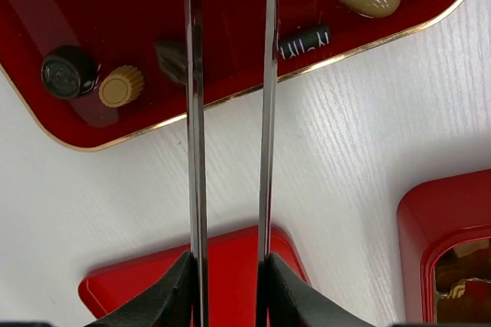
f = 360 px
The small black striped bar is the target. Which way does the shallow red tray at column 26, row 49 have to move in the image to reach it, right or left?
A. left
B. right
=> B. right
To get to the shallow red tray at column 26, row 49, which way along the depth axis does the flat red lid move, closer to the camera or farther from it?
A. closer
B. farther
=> A. closer
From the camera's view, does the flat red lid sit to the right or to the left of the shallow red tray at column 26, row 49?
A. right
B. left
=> A. right
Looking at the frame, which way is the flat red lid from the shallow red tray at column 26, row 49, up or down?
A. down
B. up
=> A. down
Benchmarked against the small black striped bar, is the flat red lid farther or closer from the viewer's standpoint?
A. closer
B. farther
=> B. farther
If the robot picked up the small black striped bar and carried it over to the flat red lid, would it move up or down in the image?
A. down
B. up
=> A. down
